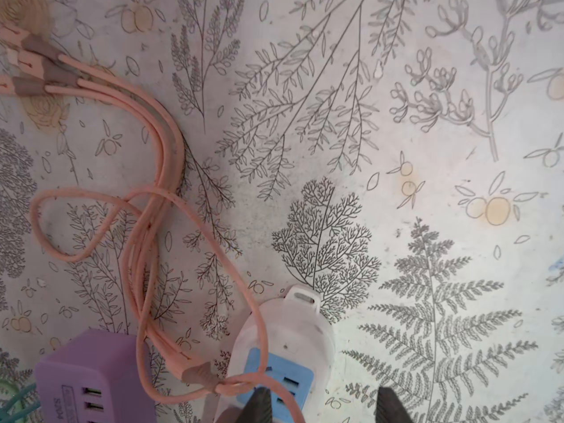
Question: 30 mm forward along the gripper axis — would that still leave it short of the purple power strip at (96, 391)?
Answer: yes

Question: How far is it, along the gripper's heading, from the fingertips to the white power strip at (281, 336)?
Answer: About 48 mm.

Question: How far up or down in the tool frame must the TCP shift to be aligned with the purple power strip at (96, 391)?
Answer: Shift 64 mm down.

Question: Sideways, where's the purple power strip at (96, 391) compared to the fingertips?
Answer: Just about 129 mm to the left.

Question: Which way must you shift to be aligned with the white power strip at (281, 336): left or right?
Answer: Left for the white power strip at (281, 336).

